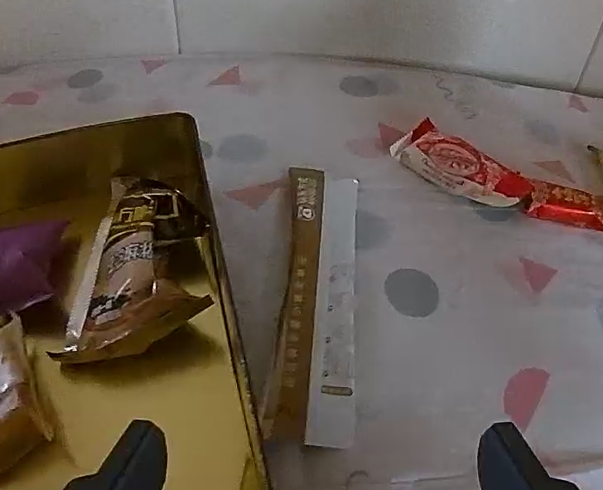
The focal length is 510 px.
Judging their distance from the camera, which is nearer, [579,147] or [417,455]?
[417,455]

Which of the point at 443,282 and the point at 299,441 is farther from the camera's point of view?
the point at 443,282

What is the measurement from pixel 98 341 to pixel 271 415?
8.5 centimetres

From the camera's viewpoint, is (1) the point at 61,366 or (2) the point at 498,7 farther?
(2) the point at 498,7

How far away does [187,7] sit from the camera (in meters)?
0.374

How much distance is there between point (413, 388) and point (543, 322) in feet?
0.285

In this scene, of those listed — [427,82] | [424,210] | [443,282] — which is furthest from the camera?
[427,82]

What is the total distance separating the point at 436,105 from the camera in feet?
1.207

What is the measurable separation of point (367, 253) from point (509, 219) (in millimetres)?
99

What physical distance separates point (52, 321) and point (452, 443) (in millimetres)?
207

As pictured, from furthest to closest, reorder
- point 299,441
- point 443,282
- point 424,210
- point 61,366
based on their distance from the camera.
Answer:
point 424,210
point 443,282
point 61,366
point 299,441

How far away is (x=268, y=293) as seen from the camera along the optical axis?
10.08 inches

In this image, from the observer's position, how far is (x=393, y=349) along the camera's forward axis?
23.9 centimetres

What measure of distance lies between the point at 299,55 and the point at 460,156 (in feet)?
0.568

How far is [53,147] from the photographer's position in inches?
10.37

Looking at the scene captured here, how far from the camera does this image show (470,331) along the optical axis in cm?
24.7

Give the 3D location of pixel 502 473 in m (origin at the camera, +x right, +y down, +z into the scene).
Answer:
(0.042, 0.047, 0.092)

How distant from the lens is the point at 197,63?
1.288ft

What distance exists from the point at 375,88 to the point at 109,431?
0.302 metres

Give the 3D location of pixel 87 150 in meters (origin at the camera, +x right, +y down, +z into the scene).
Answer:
(-0.123, -0.056, 0.272)

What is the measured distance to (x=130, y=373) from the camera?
0.740 feet

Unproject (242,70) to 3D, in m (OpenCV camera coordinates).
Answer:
(-0.048, -0.140, 0.388)

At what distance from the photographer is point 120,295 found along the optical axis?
216 mm
